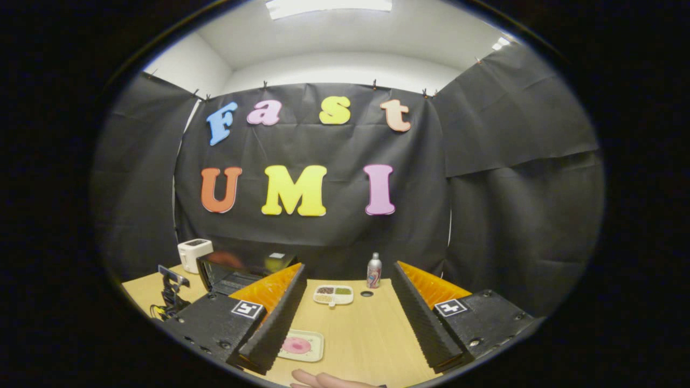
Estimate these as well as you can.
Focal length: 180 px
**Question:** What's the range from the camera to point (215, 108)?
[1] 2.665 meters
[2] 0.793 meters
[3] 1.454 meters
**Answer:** [2] 0.793 meters

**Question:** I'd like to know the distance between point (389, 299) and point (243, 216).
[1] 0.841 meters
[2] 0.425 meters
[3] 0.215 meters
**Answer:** [1] 0.841 meters

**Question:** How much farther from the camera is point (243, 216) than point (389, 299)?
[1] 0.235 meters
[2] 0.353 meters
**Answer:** [1] 0.235 meters

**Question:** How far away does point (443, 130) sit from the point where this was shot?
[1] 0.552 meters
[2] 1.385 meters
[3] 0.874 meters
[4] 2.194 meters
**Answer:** [3] 0.874 meters

